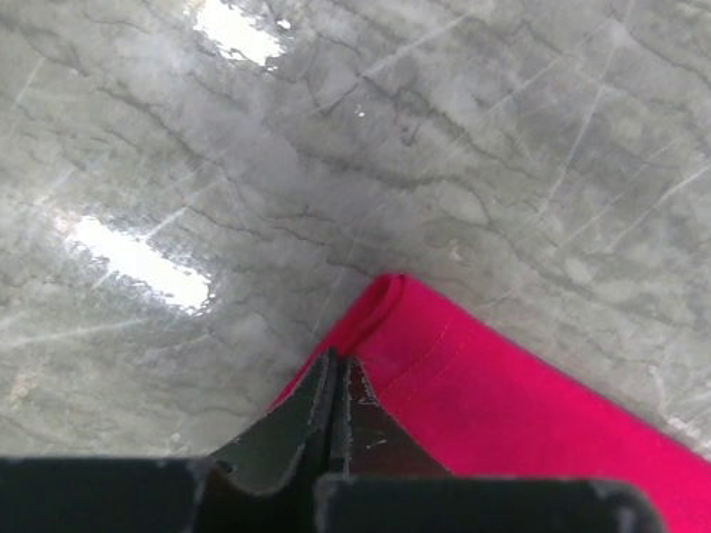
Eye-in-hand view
- Tell me how far into the scene the spot at pixel 312,239 sits, measured from the camera. Give it in mm. No need to be exact. Number only.
= 144
- What's the camera's distance to the spot at pixel 35,393? Give it in mm. No need to be exact. Number only.
= 147
- Compute the depth of the spot at pixel 159,195 in camera coordinates. Give it in mm. No need to be exact. Number only.
= 137
- How far away does the spot at pixel 386,43 sit from the point where this was shot? Give it in mm. No need to be exact. Number only.
= 134
- how far away is the spot at pixel 554,10 from the camera in this shot
Give it in mm. No need to be exact. Number only.
= 136
- distance camera the spot at pixel 183,160
Give it in mm. No need to be exact. Number only.
= 136
- Estimate the camera's range to the spot at pixel 301,209. Give it in mm. No need to be exact. Number only.
= 142
